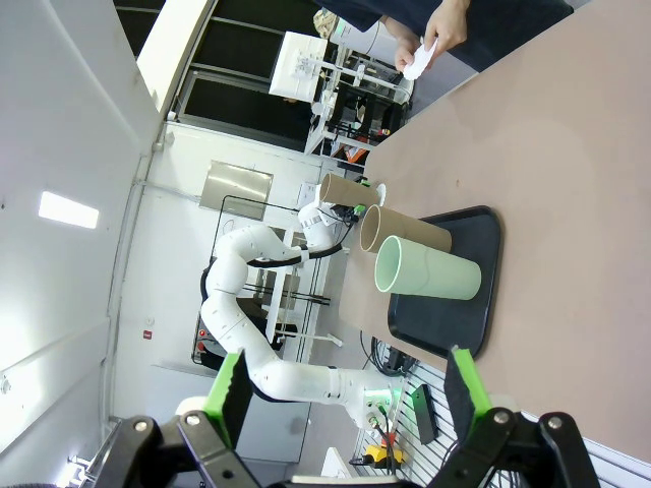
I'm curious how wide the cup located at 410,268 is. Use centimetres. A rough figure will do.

Close to 7 cm.

